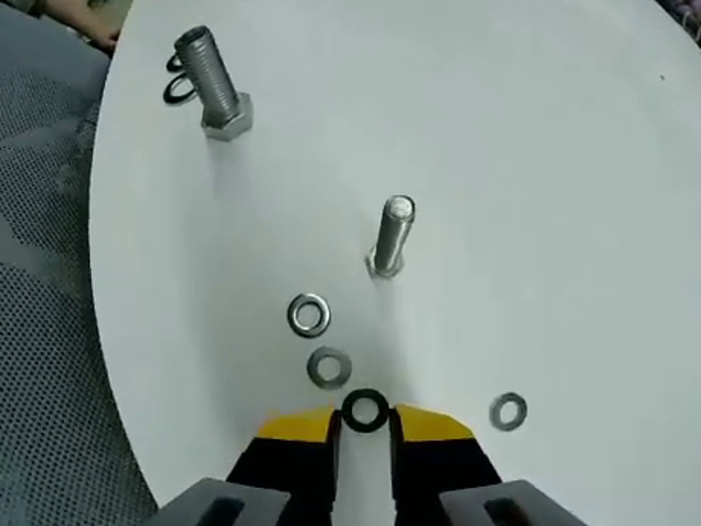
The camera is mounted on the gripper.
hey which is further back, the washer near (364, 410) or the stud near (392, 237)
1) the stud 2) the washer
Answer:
2)
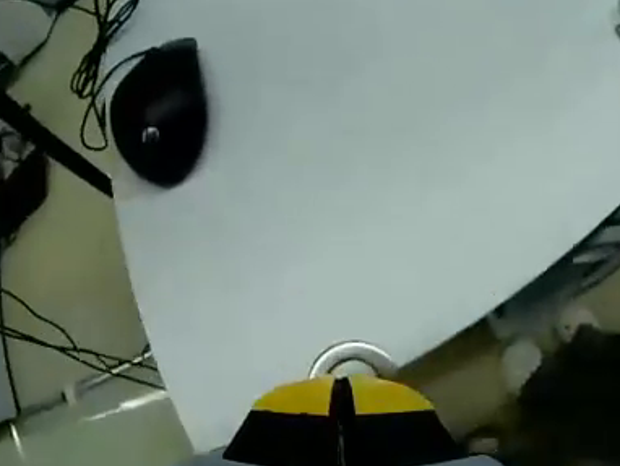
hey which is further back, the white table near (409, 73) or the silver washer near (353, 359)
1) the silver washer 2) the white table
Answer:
2)
